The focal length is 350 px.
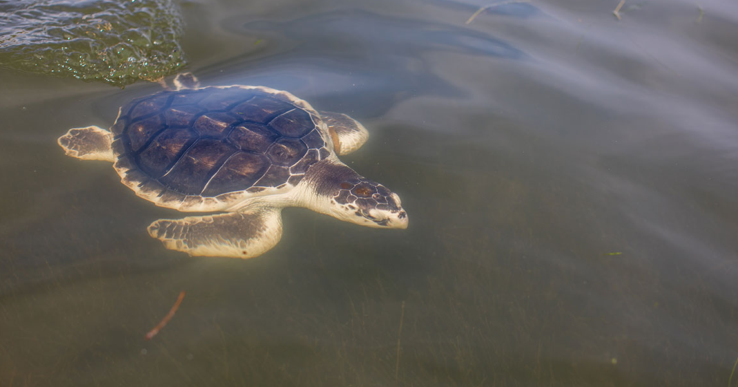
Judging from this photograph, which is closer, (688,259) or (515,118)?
(688,259)

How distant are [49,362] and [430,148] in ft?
10.3

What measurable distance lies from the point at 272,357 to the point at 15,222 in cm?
221

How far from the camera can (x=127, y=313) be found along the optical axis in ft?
7.50

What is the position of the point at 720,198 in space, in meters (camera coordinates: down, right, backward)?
(0.04, 3.05, -3.07)

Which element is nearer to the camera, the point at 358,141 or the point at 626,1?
the point at 358,141

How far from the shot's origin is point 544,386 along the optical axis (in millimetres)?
2112

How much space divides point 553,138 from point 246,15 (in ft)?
14.0

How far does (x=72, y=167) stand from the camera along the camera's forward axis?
3024 millimetres

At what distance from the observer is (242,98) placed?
3.44 meters

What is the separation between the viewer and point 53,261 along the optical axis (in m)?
2.46

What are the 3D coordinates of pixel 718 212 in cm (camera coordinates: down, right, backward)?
(16, 294, -298)

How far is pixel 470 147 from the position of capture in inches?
136

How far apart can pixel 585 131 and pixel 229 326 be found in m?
3.69

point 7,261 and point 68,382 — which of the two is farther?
point 7,261

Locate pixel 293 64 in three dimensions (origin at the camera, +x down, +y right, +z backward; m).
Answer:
(-1.58, -0.92, -4.33)

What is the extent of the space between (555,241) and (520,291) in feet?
1.87

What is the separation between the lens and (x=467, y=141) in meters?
3.52

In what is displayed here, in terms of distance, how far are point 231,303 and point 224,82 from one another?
2643mm

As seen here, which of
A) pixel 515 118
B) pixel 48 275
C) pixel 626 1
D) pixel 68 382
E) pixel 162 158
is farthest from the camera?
pixel 626 1

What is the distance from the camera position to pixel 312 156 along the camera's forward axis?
3.23 meters

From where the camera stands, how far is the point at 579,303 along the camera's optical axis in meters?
2.47

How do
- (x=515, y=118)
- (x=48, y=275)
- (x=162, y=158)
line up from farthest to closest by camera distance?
(x=515, y=118)
(x=162, y=158)
(x=48, y=275)
